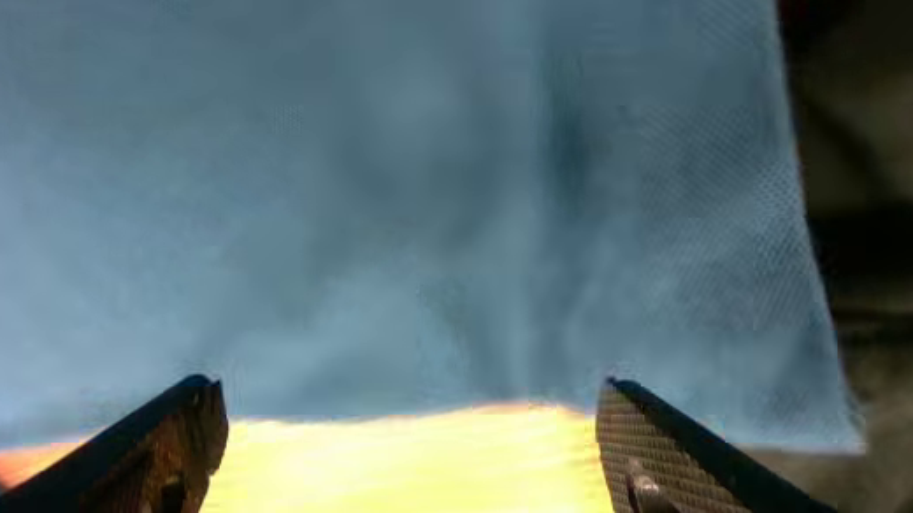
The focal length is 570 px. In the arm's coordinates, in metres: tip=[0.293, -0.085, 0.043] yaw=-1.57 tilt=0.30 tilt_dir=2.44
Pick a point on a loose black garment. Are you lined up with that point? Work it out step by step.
Loose black garment: at (891, 146)
Where the gripper would land: (457, 197)
Offset right in the image ≈ 0.077 m
Offset up in the image ≈ 0.031 m
Image right, in the arm's axes = (cos(yaw), sin(yaw)) = (cos(-1.57), sin(-1.57)) = (0.001, -1.000)
Image up, in the arm's axes = (-sin(yaw), cos(yaw)) = (1.000, 0.001)
Move = offset right × image right + offset up × image up = 0.077 × (0.001, -1.000) + 0.031 × (1.000, 0.001) = (0.031, -0.077) m
New position = tip + move = (0.293, -0.085) + (0.031, -0.077) = (0.324, -0.162) m
Length of the move = √(0.031² + (-0.077)²) = 0.083 m
Lined up (within 0.02 m)? 0.083 ≥ 0.02, so no
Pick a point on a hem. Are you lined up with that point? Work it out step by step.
Hem: at (469, 401)
Where the gripper would land: (457, 197)
Offset right in the image ≈ 0.009 m
Offset up in the image ≈ -0.085 m
Image right, in the arm's axes = (cos(yaw), sin(yaw)) = (cos(-1.57), sin(-1.57)) = (0.001, -1.000)
Image up, in the arm's axes = (-sin(yaw), cos(yaw)) = (1.000, 0.001)
Move = offset right × image right + offset up × image up = 0.009 × (0.001, -1.000) + (-0.085) × (1.000, 0.001) = (-0.085, -0.009) m
New position = tip + move = (0.293, -0.085) + (-0.085, -0.009) = (0.208, -0.094) m
Length of the move = √((-0.085)² + (-0.009)²) = 0.085 m
Lined up (within 0.02 m)? 0.085 ≥ 0.02, so no
